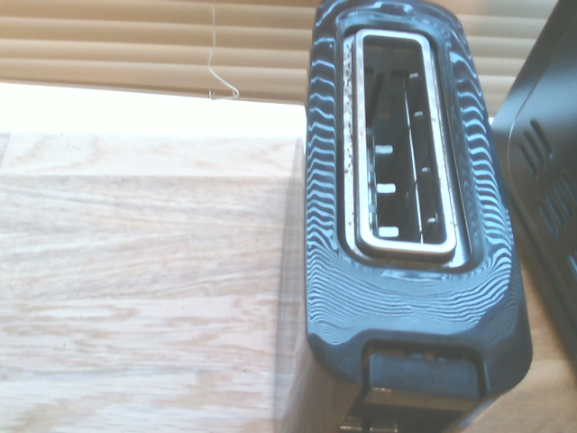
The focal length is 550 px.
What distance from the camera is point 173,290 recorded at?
0.35 meters

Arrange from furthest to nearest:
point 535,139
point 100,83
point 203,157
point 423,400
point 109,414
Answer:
point 100,83 > point 203,157 > point 535,139 > point 109,414 > point 423,400

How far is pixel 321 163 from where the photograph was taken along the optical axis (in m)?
0.23

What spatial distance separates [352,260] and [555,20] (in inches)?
8.38

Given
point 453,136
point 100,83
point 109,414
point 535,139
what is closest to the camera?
point 453,136

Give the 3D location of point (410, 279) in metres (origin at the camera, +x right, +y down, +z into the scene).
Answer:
(0.043, 0.024, 0.195)

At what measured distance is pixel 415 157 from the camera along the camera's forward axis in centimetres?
25.9

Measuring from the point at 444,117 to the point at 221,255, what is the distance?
0.581 feet

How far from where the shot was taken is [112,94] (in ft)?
1.49

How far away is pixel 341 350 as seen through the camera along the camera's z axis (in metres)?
0.18

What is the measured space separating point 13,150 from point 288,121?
8.20 inches

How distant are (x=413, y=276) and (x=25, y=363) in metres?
0.23

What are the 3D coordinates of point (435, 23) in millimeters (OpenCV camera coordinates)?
(75, -96, 283)

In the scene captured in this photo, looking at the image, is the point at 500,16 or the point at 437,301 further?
the point at 500,16

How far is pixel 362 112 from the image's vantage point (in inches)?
9.77

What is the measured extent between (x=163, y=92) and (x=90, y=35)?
0.07 m

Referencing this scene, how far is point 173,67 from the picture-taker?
461 millimetres

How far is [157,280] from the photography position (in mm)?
350

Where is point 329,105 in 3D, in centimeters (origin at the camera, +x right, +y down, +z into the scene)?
(1.8, -4.8, 24.8)

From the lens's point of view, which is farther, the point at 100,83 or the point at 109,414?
the point at 100,83

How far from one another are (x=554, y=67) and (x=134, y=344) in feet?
0.96

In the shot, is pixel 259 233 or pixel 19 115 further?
pixel 19 115

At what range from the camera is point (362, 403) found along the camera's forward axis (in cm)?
18.2
